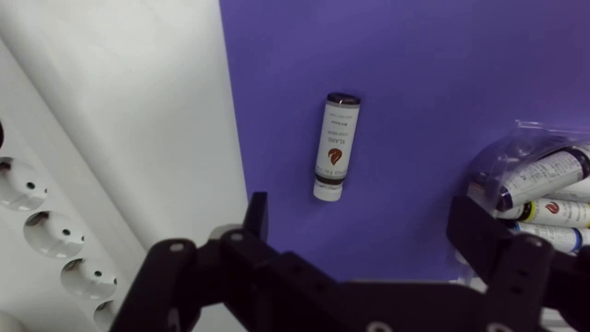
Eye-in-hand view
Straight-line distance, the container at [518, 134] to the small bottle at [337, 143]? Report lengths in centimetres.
14.9 centimeters.
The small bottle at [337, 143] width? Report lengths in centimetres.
2.4 centimeters.
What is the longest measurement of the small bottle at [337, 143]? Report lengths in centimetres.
8.2 centimeters.
